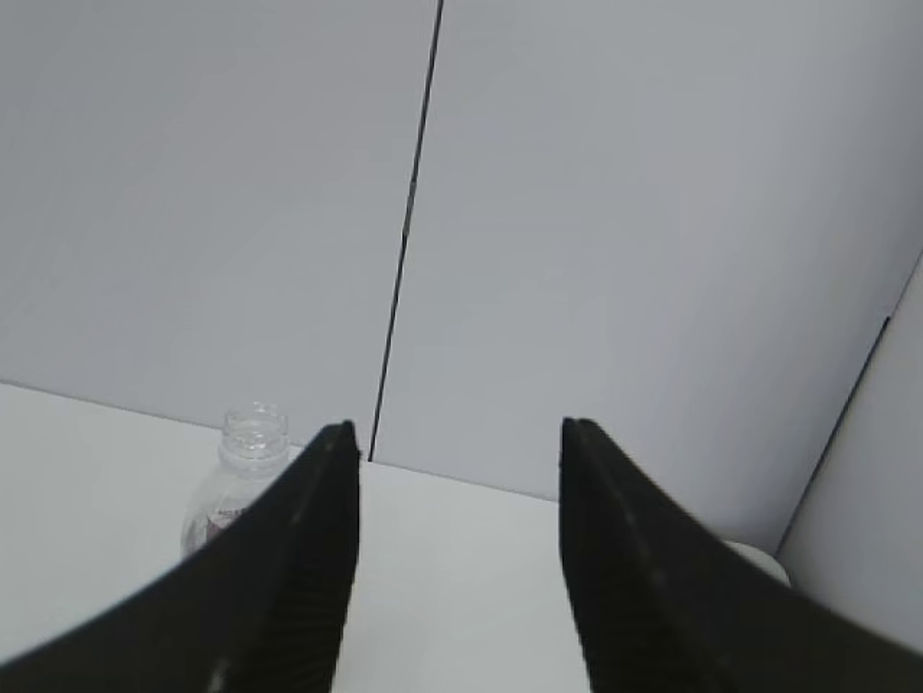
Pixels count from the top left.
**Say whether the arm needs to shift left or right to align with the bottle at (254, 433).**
left

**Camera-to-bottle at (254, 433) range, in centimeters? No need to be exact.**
33 centimetres

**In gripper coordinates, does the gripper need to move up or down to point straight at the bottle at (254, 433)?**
down

